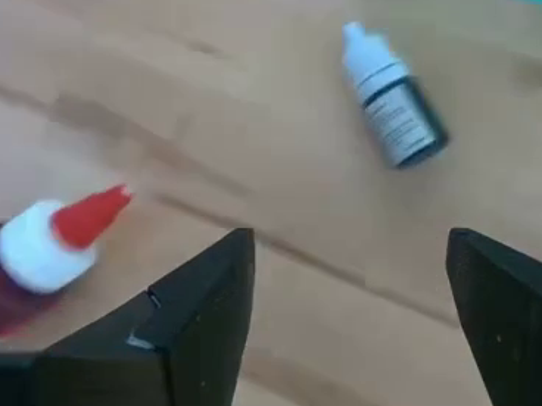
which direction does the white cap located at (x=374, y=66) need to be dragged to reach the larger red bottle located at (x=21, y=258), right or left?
Left.

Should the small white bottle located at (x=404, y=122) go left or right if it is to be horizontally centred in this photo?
Left.

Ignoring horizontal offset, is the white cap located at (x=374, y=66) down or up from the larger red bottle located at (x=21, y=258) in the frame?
Up.

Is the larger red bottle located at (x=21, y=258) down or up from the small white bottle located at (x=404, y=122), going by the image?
Down.

